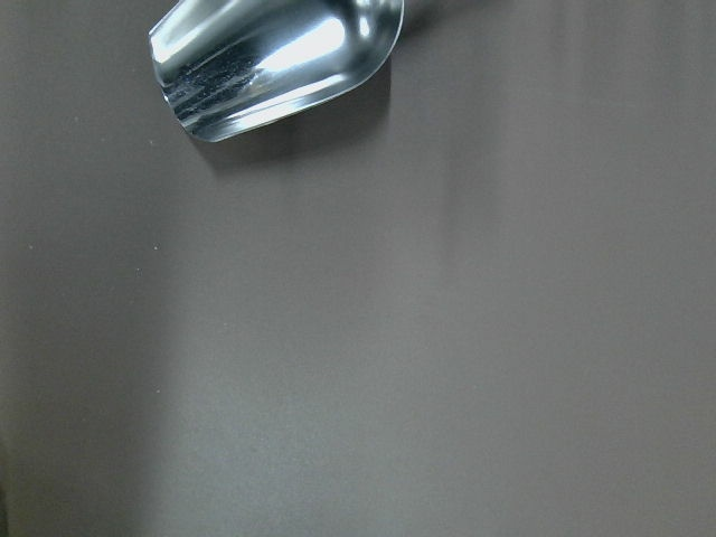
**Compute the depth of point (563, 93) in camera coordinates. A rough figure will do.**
0.34 meters

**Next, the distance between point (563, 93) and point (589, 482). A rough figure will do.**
0.26 meters

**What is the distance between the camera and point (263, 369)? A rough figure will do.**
0.32 meters

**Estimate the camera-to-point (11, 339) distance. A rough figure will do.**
0.30 meters

